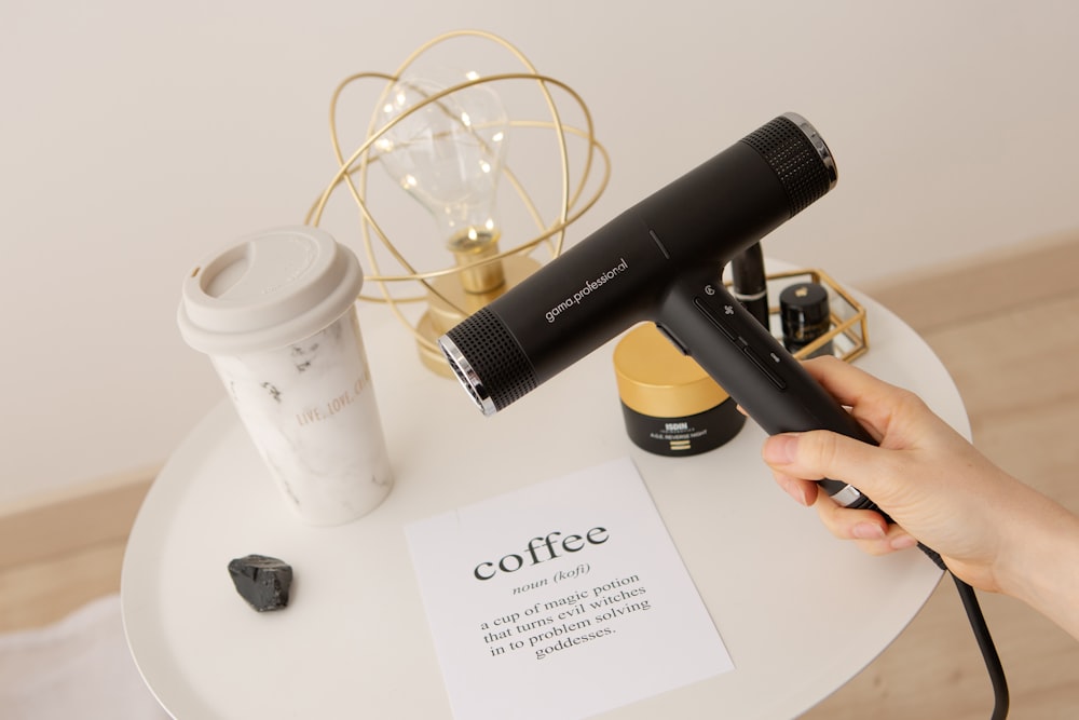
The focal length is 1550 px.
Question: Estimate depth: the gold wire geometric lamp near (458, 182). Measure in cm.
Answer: 89.1

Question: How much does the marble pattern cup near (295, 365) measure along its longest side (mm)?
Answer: 153

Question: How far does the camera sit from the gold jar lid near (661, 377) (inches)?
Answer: 32.8

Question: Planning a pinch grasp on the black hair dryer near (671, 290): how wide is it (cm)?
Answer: 21.6

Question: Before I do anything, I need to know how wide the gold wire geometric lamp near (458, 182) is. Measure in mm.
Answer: 196

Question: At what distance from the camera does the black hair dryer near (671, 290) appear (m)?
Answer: 0.784

